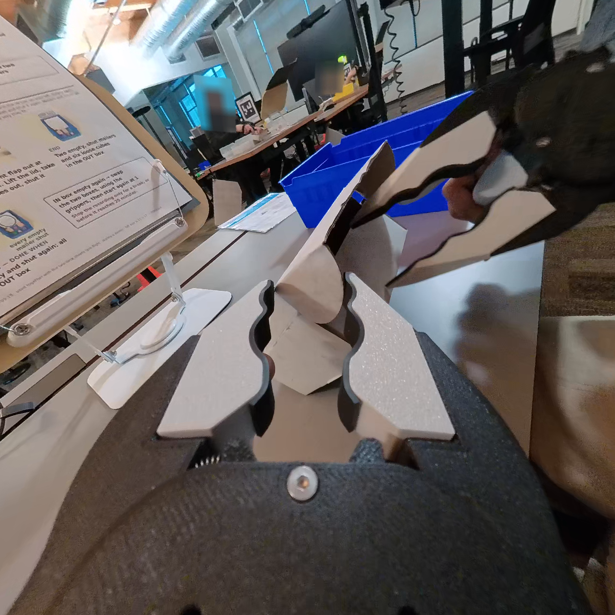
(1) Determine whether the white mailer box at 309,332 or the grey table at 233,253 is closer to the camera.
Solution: white mailer box
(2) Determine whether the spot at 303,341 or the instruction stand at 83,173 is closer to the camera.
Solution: spot at 303,341
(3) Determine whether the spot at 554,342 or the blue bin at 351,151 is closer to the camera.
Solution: spot at 554,342
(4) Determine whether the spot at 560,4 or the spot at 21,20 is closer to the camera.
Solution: spot at 21,20
